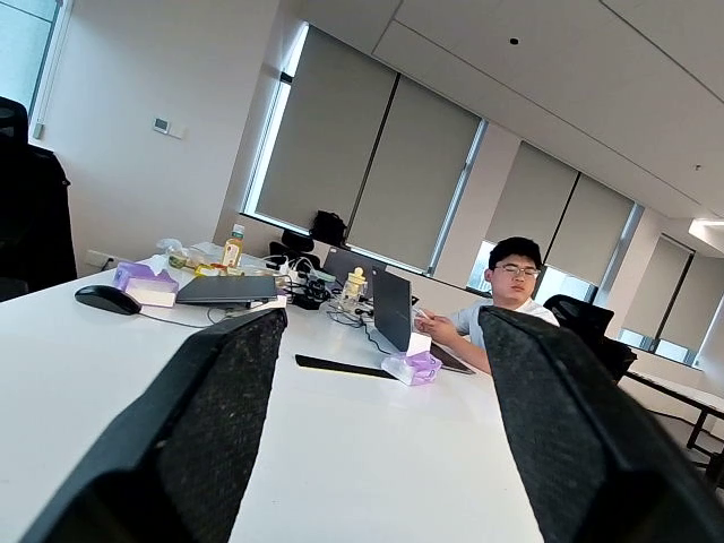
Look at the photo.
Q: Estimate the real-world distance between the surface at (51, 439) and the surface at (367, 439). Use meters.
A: They're about 0.350m apart.
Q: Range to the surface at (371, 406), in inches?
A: Close to 24.0in.
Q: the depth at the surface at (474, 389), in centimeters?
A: I'd estimate 92.8cm.
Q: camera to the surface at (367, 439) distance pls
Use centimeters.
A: It's 49.9cm away.
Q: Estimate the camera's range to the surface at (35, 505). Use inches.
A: It's about 9.8in away.
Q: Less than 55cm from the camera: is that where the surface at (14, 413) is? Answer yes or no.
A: Yes.
